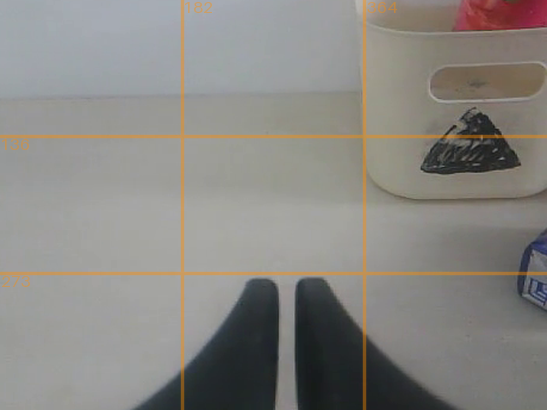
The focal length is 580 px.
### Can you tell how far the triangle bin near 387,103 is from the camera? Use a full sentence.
The triangle bin near 387,103 sits 43 cm from the camera.

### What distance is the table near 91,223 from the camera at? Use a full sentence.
From where the picture was taken, the table near 91,223 is about 49 cm away.

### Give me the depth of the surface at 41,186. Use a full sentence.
Measured from the camera, the surface at 41,186 is 55 cm away.

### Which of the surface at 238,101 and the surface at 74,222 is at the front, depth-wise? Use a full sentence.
Comparing the surface at 238,101 and the surface at 74,222, the smaller distance from the camera belongs to the surface at 74,222.

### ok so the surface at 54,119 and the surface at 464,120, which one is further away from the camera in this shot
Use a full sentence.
Of the surface at 54,119 and the surface at 464,120, the more remote from the camera is the surface at 54,119.

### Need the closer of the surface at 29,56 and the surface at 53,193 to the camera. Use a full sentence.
Out of the surface at 29,56 and the surface at 53,193, closest to the camera is the surface at 53,193.

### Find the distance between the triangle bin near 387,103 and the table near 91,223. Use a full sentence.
The distance from the triangle bin near 387,103 to the table near 91,223 is 26 cm.

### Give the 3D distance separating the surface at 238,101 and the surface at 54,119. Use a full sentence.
The straight-line distance between the surface at 238,101 and the surface at 54,119 is 21 cm.

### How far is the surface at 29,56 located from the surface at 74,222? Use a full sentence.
The surface at 74,222 lies at a distance from the surface at 29,56 of about 30 cm.

